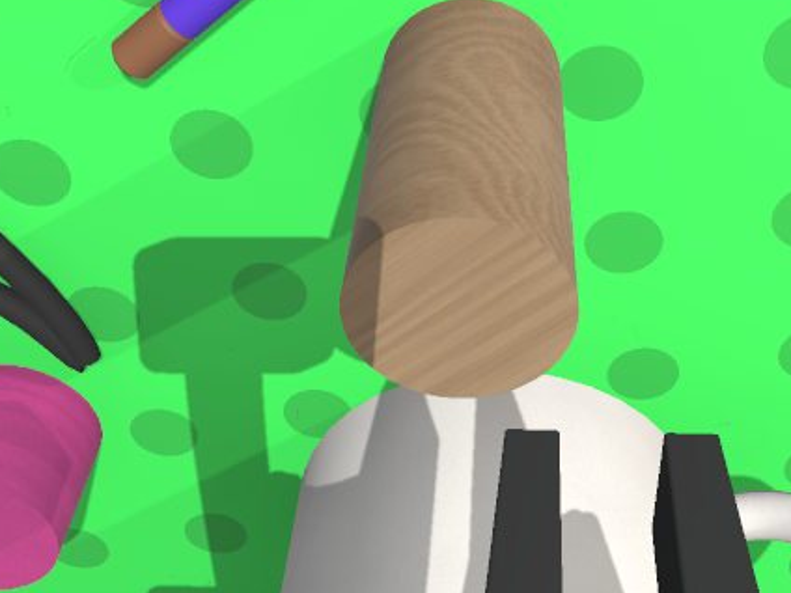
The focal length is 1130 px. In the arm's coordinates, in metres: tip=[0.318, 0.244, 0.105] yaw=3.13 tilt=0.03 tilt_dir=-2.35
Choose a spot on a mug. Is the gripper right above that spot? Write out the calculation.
Mug: at (433, 519)
Going straight down, the gripper lands at: (571, 89)
Offset right in the picture ≈ -0.024 m
Offset up in the picture ≈ -0.070 m
Picture right, in the arm's axes = (cos(yaw), sin(yaw)) = (cos(3.13), sin(3.13)) = (-1.000, 0.012)
Picture up, in the arm's axes = (-sin(yaw), cos(yaw)) = (-0.012, -1.000)
Move = offset right × picture right + offset up × picture up = -0.024 × (-1.000, 0.012) + (-0.070) × (-0.012, -1.000) = (0.025, 0.070) m
Goal = tip + move = (0.318, 0.244) + (0.025, 0.070) = (0.343, 0.314) m
Length of the move = √(0.025² + 0.070²) = 0.074 m
Lined up (within 0.02 m)? 0.074 ≥ 0.02, so no
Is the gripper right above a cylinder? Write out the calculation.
Cylinder: at (463, 207)
Going straight down, the gripper lands at: (571, 89)
Offset right in the picture ≈ -0.017 m
Offset up in the picture ≈ 0.018 m, ignoring height (the point only appears below the landing spot because of the viewpoint)
Picture right, in the arm's axes = (cos(yaw), sin(yaw)) = (cos(3.13), sin(3.13)) = (-1.000, 0.012)
Picture up, in the arm's axes = (-sin(yaw), cos(yaw)) = (-0.012, -1.000)
Move = offset right × picture right + offset up × picture up = -0.017 × (-1.000, 0.012) + 0.018 × (-0.012, -1.000) = (0.017, -0.018) m
Goal = tip + move = (0.318, 0.244) + (0.017, -0.018) = (0.335, 0.226) m
Length of the move = √(0.017² + (-0.018)²) = 0.025 m
Lined up (within 0.02 m)? 0.025 ≥ 0.02, so no
